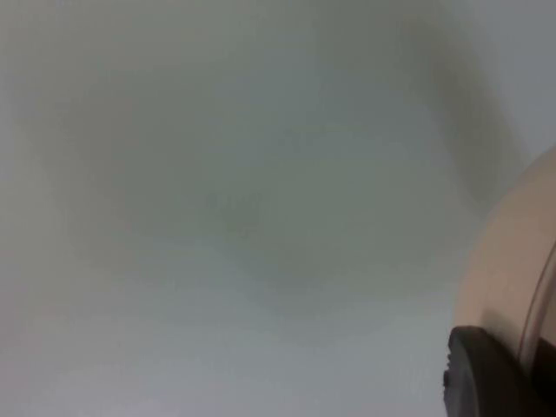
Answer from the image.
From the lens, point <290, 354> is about 0.27 meters away.
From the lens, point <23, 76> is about 0.26 meters away.
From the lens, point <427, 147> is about 0.27 meters away.
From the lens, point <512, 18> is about 0.27 meters away.
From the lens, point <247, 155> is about 0.27 meters away.
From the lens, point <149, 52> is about 0.26 meters away.
